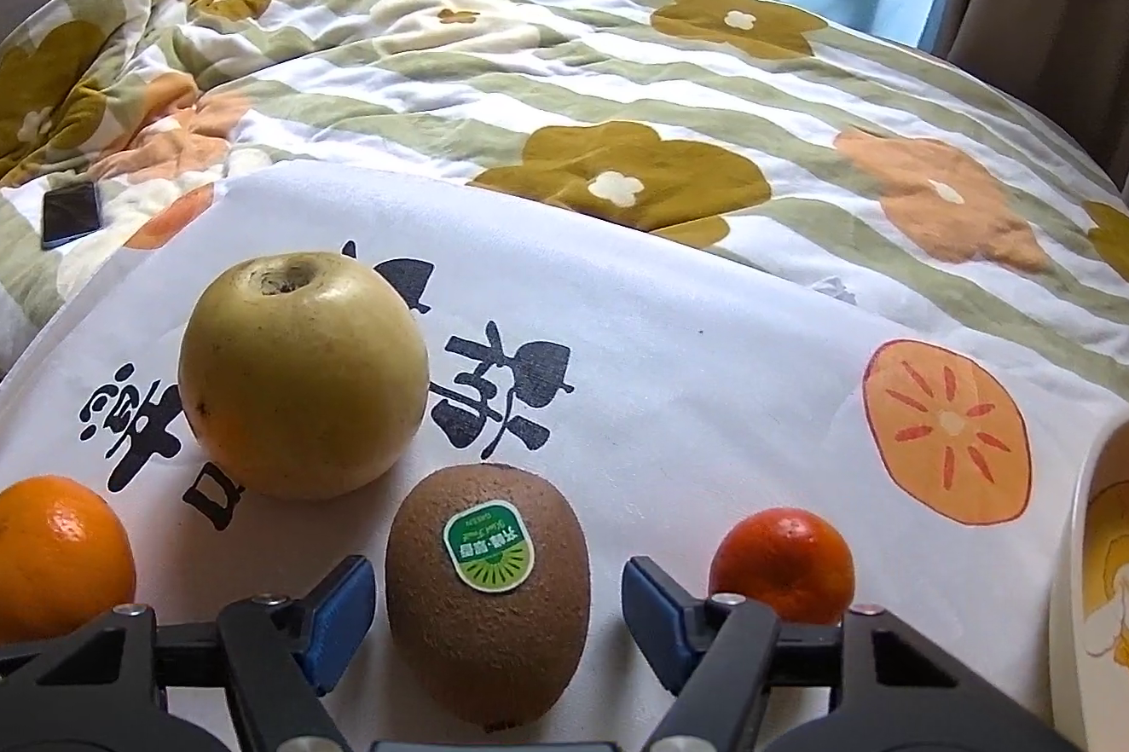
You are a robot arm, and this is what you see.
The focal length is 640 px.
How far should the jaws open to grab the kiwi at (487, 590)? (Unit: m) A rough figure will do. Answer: Approximately 0.04 meters.
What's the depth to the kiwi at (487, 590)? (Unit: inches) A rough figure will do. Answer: Approximately 5 inches.
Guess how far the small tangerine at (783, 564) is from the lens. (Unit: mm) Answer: Approximately 139 millimeters.
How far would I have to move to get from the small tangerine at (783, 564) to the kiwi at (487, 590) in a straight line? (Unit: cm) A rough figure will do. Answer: Approximately 7 centimeters.
